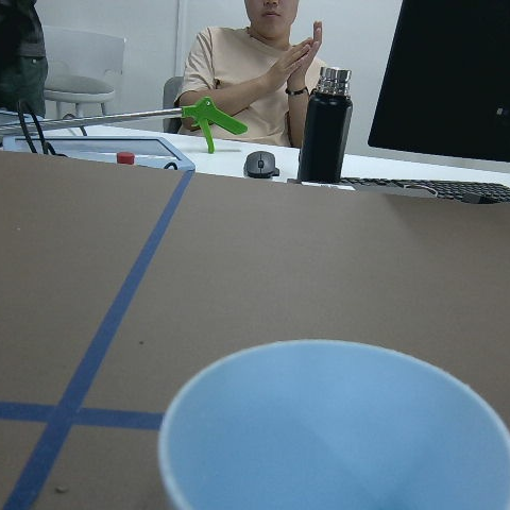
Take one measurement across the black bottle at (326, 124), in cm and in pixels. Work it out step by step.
Actual span ~ 6.5 cm
Edge pixels: (306, 122), (348, 128)
Apparent span = sqrt((348 - 306)**2 + (128 - 122)**2) = 42 px
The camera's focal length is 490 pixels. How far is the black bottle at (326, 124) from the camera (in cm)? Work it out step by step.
Distance = focal length * actual span / apparent span = 490 * 6.5 / 42 = 75.8 cm
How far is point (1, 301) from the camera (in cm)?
29.1
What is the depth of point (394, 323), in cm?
32.3
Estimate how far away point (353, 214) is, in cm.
51.9
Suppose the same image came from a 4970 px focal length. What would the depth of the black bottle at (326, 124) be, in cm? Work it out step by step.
Distance = focal length * actual span / apparent span = 4970 * 6.5 / 42 = 769.2 cm
